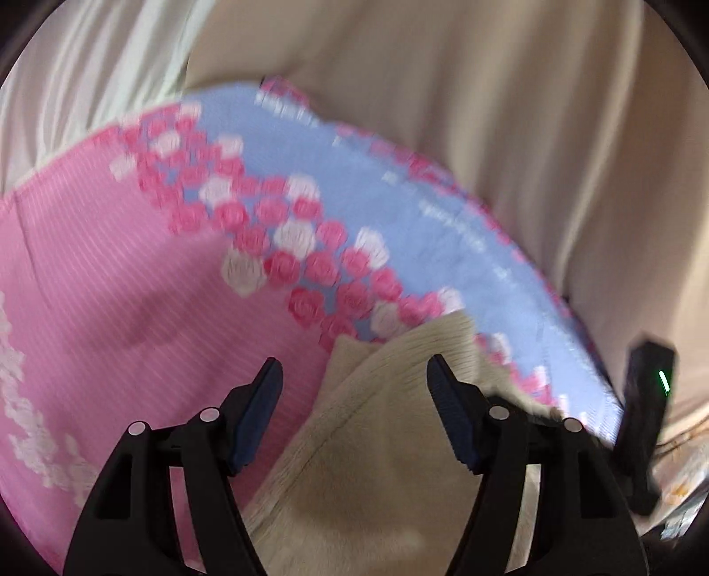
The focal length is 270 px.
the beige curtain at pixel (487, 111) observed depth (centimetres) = 28
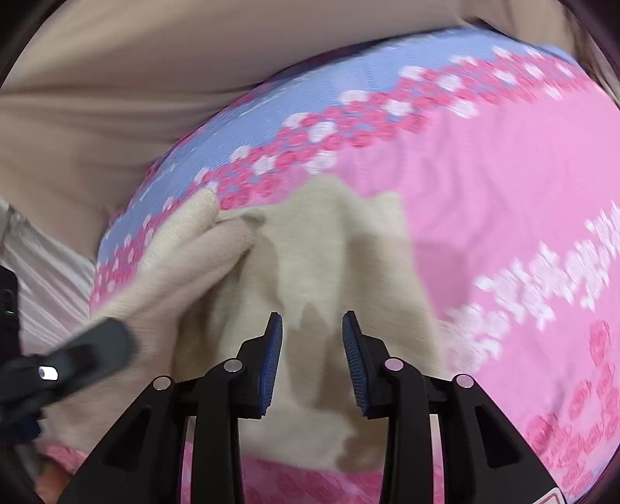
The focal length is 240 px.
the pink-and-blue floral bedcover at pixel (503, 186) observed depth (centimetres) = 15
